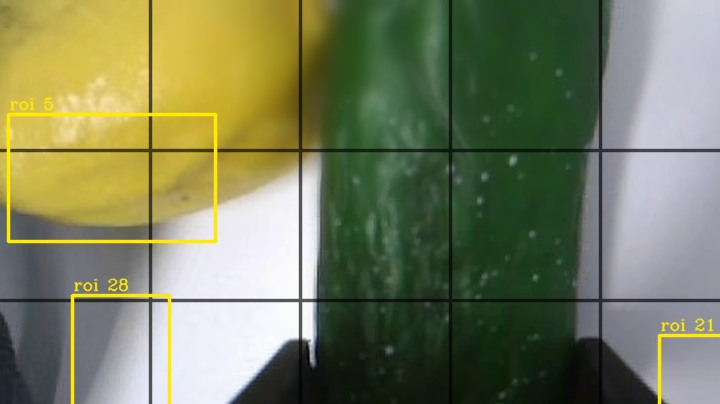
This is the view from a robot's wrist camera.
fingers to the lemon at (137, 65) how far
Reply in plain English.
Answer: Straight-line range from the fingertips to the lemon at (137, 65): 2.8 in.
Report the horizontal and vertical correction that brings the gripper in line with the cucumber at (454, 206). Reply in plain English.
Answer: In the plane normal to the approach direction, the tool must move to align with the cucumber at (454, 206) by 0.1 in right and 1.4 in up.
